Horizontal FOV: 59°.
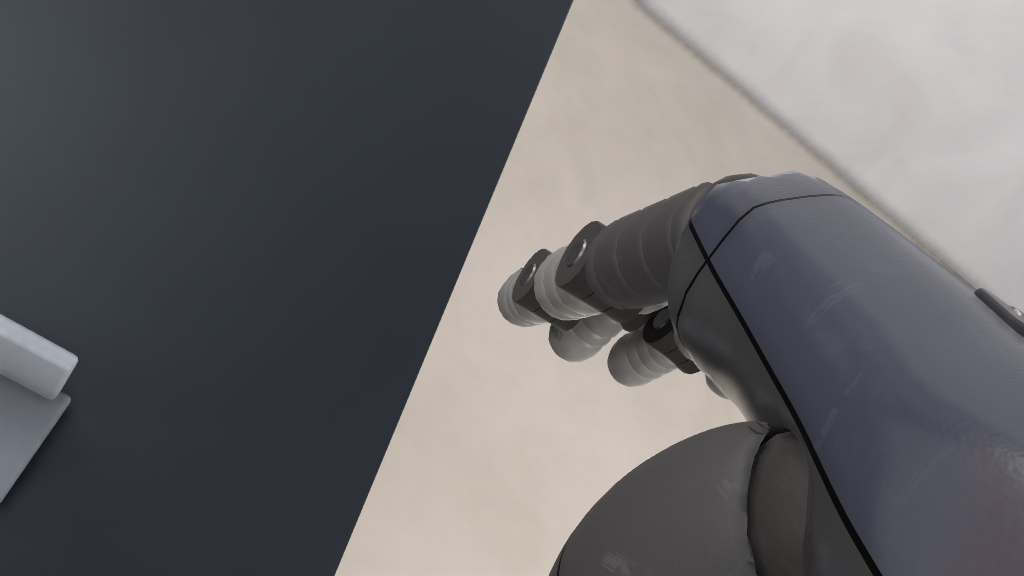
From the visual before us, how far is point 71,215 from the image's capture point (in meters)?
0.552

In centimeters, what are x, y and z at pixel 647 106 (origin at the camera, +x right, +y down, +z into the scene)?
(34.9, -46.7, 232.1)

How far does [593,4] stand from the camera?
237.2cm

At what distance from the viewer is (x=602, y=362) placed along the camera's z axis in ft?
6.092

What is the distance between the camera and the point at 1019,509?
0.237 ft

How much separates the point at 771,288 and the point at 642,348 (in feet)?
0.370

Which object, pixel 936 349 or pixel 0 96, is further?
pixel 0 96

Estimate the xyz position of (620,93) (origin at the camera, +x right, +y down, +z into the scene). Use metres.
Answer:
(0.274, -0.491, 2.278)

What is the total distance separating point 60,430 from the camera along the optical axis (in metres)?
0.499

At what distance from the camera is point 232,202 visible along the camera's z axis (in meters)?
0.619

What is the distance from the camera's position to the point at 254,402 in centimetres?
56.9

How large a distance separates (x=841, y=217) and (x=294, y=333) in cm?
52.2

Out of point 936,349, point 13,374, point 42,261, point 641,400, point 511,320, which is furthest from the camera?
point 641,400

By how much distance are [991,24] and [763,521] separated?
257.3cm

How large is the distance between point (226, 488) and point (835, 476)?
0.504 m

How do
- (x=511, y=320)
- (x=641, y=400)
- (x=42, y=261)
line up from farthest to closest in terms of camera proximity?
(x=641, y=400), (x=42, y=261), (x=511, y=320)

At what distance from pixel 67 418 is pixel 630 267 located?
1.449 ft

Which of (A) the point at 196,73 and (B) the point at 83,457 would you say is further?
(A) the point at 196,73

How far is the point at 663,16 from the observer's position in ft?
8.231

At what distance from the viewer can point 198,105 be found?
0.635m

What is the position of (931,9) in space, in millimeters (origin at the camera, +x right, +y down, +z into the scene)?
(1064, -706, 2286)

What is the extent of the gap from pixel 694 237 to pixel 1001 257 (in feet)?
10.109

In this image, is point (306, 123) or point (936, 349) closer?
point (936, 349)
